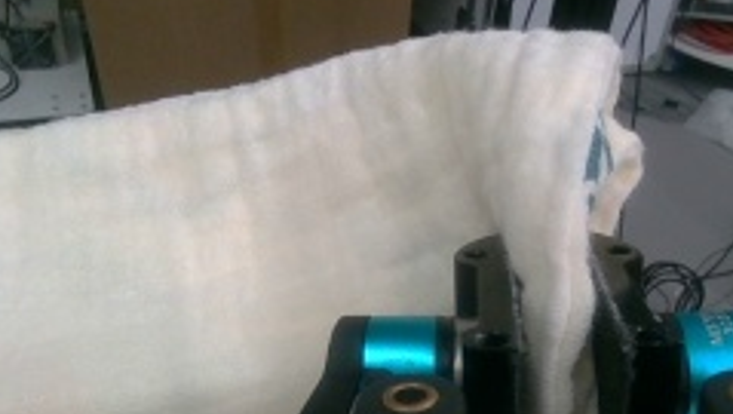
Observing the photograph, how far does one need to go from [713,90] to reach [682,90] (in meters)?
0.137

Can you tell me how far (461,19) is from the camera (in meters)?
2.038

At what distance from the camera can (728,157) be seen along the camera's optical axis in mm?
2018

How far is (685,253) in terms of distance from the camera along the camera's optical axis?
1.605 m

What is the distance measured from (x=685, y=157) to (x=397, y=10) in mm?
1004

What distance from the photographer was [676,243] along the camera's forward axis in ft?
5.371

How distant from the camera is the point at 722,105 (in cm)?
221.1

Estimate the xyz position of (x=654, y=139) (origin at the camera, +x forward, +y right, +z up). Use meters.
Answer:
(2.092, 0.943, 0.225)

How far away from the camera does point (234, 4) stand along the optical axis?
1.658 meters

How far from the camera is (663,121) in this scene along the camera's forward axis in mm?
2197

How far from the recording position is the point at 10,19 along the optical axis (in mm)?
1837

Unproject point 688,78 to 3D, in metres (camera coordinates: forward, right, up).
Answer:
(2.480, 1.250, 0.507)

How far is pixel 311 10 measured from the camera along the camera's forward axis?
67.99 inches

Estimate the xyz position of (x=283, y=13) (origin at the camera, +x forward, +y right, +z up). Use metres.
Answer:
(1.709, -0.189, 0.462)
